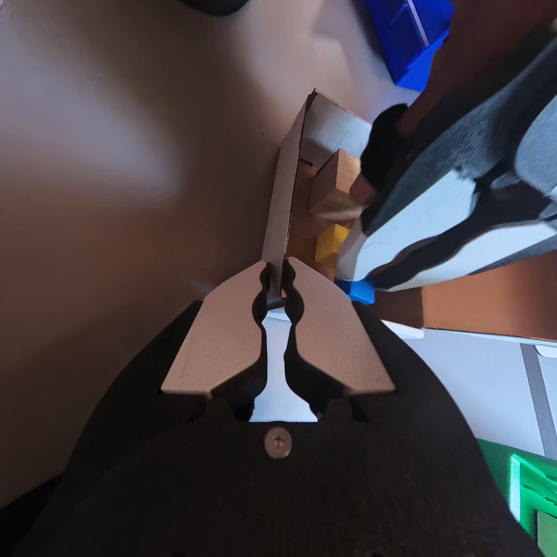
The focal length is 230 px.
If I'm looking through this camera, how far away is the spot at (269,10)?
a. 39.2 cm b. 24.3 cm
b
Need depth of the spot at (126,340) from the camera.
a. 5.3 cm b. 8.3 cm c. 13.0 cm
c
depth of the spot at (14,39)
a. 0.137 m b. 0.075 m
a
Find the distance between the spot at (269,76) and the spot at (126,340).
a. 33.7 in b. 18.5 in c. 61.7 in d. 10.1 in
d
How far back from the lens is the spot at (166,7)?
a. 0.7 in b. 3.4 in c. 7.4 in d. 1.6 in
c
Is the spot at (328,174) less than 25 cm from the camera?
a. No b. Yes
b
